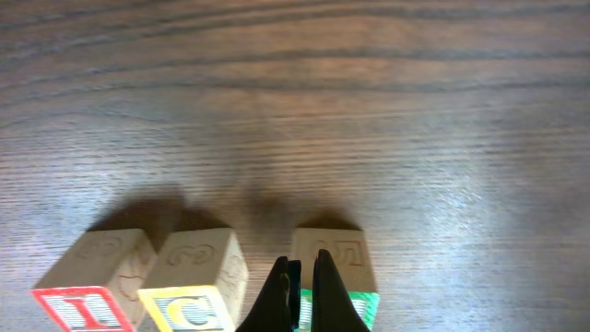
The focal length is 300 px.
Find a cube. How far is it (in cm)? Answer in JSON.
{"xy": [194, 289], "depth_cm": 10.5}
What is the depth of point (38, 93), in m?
0.102
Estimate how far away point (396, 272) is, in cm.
13.8
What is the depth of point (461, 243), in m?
0.127
